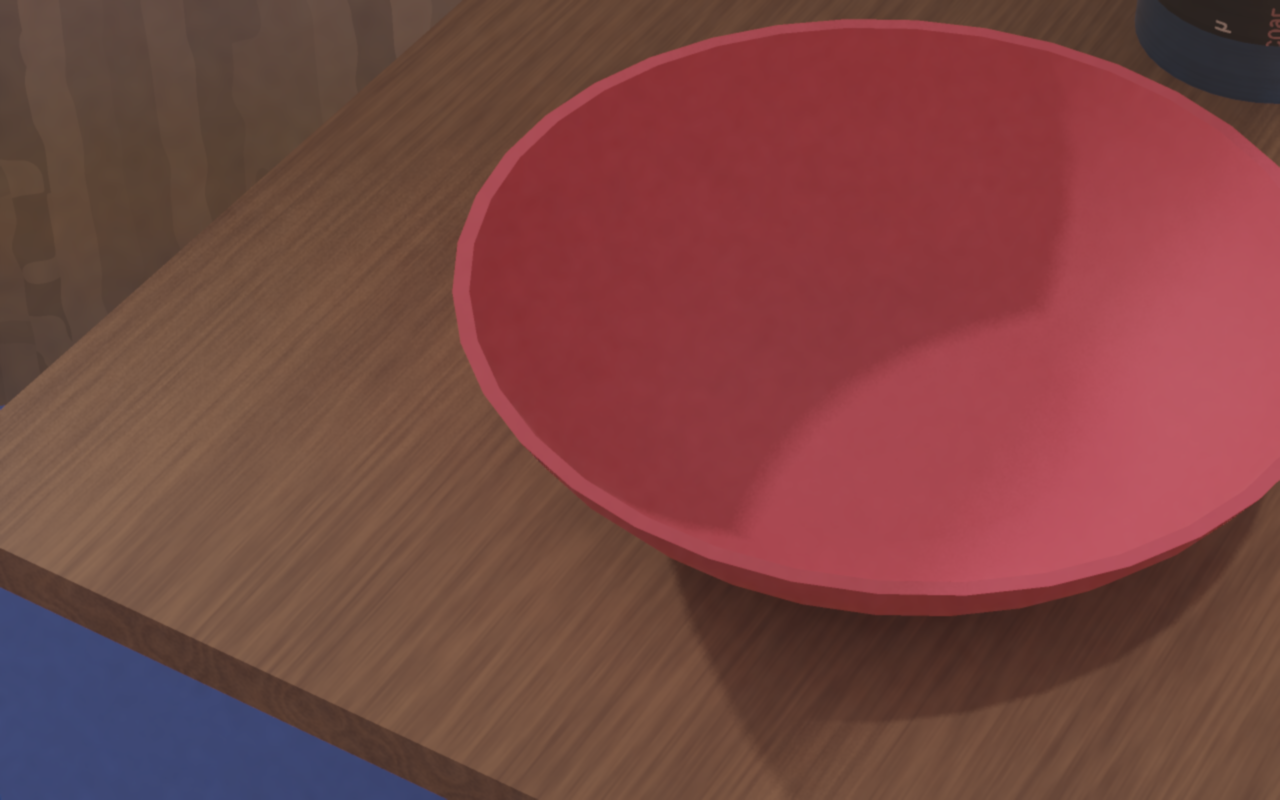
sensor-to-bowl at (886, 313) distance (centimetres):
56.2
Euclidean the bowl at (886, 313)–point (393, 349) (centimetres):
9.7
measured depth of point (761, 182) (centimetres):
57.5
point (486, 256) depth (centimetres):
52.7
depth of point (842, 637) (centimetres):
50.4
